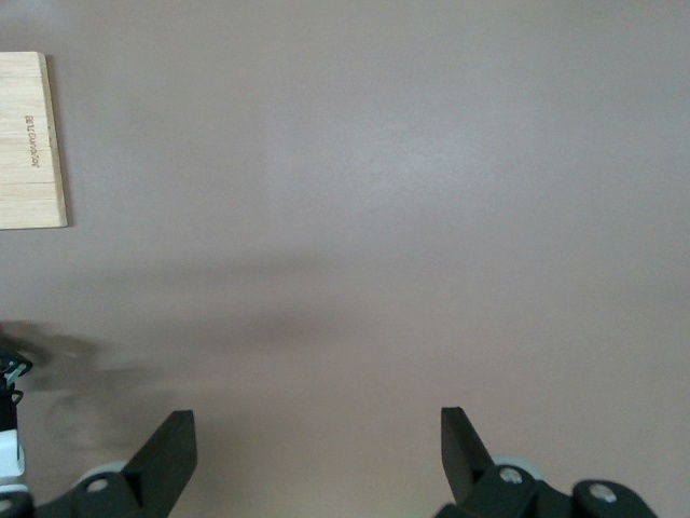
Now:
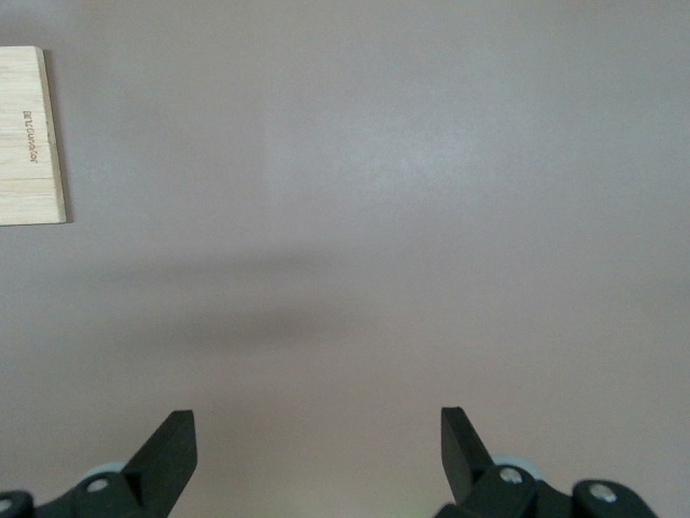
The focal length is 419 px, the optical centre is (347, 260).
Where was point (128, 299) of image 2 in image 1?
[129, 303]
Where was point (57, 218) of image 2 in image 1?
[58, 222]
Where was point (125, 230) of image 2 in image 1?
[126, 234]
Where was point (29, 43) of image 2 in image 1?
[31, 49]
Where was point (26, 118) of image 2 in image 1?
[28, 122]
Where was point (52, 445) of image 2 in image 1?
[51, 449]
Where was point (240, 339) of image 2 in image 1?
[241, 343]
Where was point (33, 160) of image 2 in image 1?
[35, 164]
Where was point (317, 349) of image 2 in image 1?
[317, 352]
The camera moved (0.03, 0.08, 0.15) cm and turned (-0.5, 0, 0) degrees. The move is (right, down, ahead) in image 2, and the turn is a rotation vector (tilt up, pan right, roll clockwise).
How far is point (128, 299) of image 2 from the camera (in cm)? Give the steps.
In image 1: (129, 303)
Lens distortion: small
Corrected for the turn = (129, 303) rotated by (0.5, 0, 0) degrees = (129, 299)
Parallax in x = 129 − 128 = 1 px, too small to triangulate
Estimated depth ≈ 63.0 cm
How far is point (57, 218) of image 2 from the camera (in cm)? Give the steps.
In image 1: (58, 222)
Lens distortion: small
Corrected for the turn = (58, 222) rotated by (0.5, 0, 0) degrees = (58, 218)
Parallax in x = 58 − 57 = 1 px, too small to triangulate
Estimated depth ≈ 59.0 cm
